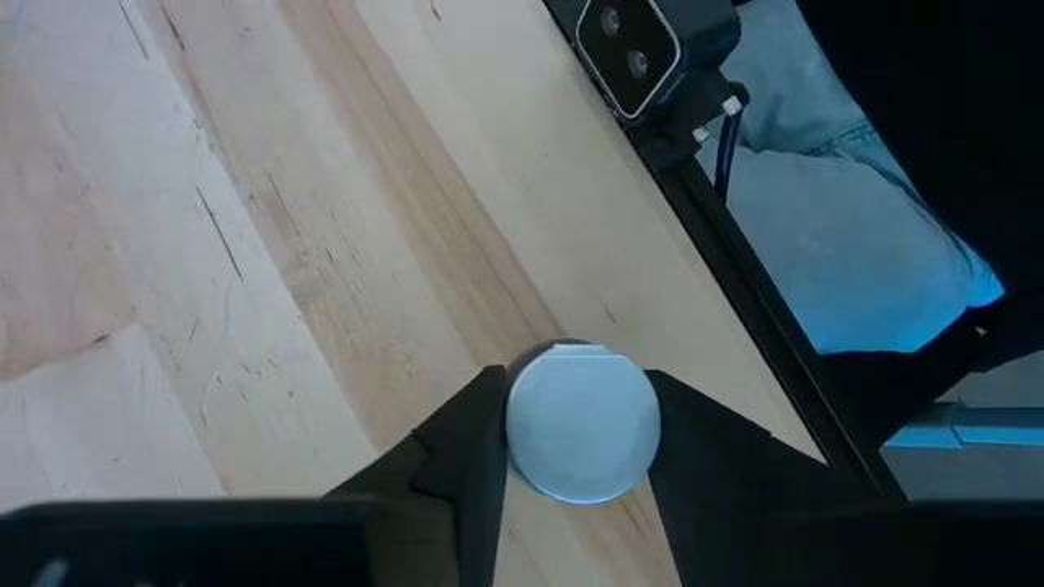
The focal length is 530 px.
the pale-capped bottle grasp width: 2.7 centimetres
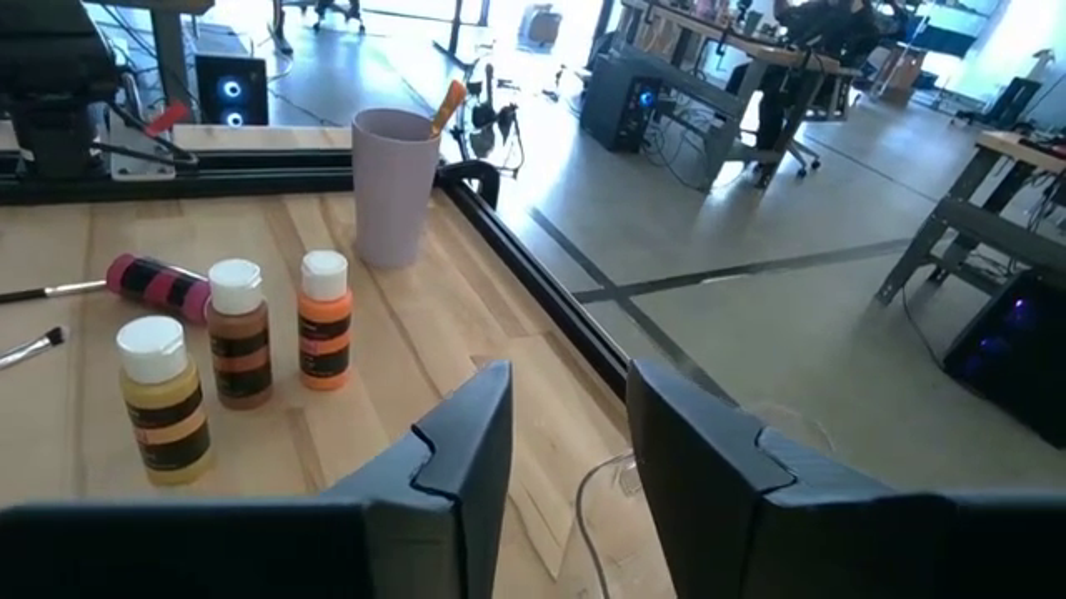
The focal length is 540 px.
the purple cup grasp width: 6.9 centimetres
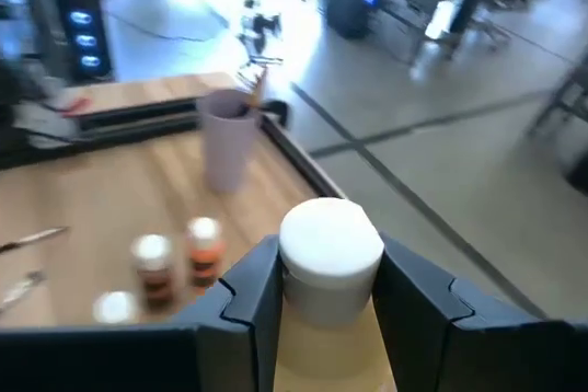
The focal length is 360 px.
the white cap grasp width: 2.4 centimetres
